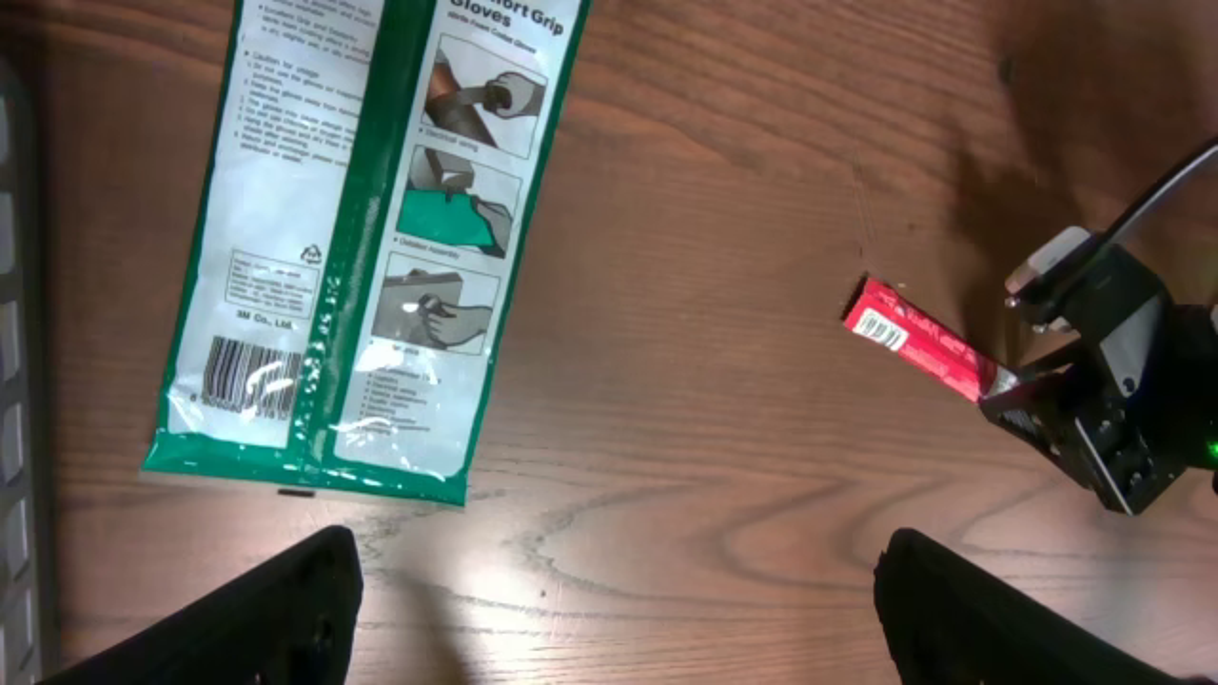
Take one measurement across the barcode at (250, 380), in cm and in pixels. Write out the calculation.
Actual size ≈ 3.0 cm
Opposite edges: (243, 412), (258, 347)
Apparent size = sqrt((258 - 243)^2 + (412 - 347)^2) = 67 px
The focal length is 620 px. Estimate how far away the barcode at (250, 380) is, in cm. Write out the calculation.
Depth = focal length * actual size / apparent size = 620 * 3.0 / 67 = 27.8 cm
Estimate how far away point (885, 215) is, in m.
0.362
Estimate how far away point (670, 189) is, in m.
0.320
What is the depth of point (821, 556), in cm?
40.2
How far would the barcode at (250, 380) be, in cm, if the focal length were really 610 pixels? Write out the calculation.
Depth = focal length * actual size / apparent size = 610 * 3.0 / 67 = 27.3 cm
